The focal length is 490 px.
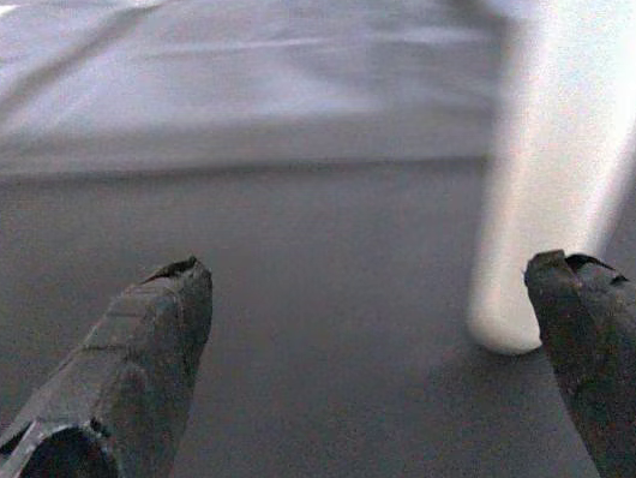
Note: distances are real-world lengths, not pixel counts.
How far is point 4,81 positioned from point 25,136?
0.417 feet

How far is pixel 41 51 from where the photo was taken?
0.468 metres

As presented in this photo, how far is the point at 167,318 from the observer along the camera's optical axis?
7.9cm

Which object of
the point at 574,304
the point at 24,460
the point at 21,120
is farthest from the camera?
the point at 21,120

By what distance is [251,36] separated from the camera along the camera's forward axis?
42.5 centimetres

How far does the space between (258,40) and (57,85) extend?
0.560 feet

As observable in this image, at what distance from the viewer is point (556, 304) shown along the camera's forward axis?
0.085 meters

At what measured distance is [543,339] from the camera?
90 mm

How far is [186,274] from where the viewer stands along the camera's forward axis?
92 millimetres

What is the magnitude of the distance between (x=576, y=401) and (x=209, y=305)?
0.070 m

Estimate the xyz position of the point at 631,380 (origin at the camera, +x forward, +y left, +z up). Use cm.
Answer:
(6.8, -4.4, -2.0)

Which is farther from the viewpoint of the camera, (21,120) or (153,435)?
(21,120)

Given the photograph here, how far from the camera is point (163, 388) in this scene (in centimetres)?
7.5

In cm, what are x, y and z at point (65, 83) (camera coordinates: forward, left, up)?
(40.1, 20.8, 12.8)

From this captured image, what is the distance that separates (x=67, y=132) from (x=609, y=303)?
0.348 m

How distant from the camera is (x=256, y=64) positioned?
0.378 metres

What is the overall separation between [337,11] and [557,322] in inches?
16.64

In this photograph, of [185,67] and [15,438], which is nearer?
[15,438]

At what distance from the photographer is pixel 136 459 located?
6.5 cm

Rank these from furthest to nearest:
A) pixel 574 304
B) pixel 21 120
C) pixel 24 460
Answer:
pixel 21 120 → pixel 574 304 → pixel 24 460

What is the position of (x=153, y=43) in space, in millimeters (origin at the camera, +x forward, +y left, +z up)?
(443, 151, 179)

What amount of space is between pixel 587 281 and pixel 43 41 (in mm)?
559

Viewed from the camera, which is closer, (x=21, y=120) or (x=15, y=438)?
(x=15, y=438)
